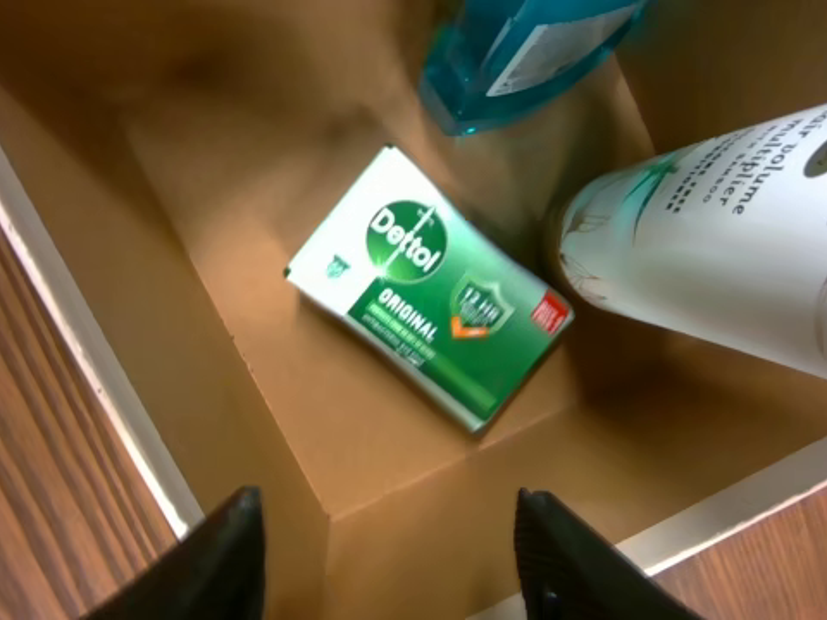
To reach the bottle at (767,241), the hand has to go right.
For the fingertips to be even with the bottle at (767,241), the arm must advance two centimetres.
